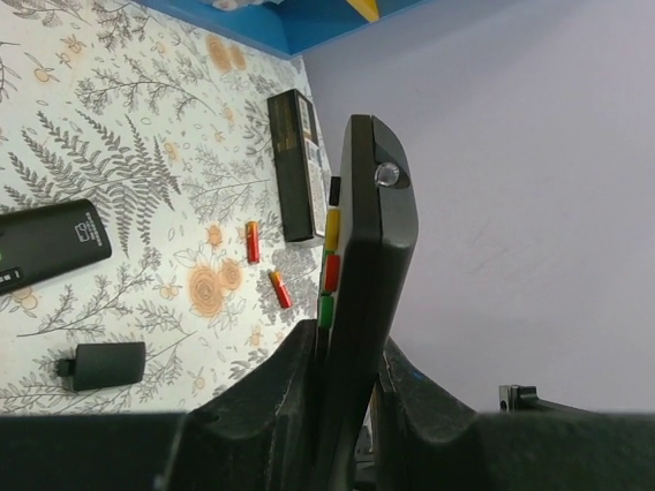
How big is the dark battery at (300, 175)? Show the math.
Physical size ≈ 19.1 cm
Endpoints: (289, 90), (309, 245)
Apparent size = √((309 − 289)² + (245 − 90)²) = 156 px
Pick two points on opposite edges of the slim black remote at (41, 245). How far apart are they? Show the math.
Physical size ≈ 3.7 cm
Endpoints: (29, 210), (51, 275)
Apparent size = √((51 − 29)² + (275 − 210)²) = 69 px
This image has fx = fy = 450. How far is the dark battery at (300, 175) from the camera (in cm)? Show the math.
Depth = focal length × physical size / apparent size = 450 × 19.1 / 156 = 55.1 cm
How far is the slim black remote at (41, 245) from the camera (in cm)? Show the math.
Depth = focal length × physical size / apparent size = 450 × 3.7 / 69 = 24.1 cm
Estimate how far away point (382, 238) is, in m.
0.074
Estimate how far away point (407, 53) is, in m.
0.680
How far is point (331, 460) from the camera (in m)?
0.104
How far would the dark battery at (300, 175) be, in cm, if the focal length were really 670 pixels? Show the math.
Depth = focal length × physical size / apparent size = 670 × 19.1 / 156 = 82.0 cm
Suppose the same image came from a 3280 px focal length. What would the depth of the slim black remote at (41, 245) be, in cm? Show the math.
Depth = focal length × physical size / apparent size = 3280 × 3.7 / 69 = 175.9 cm
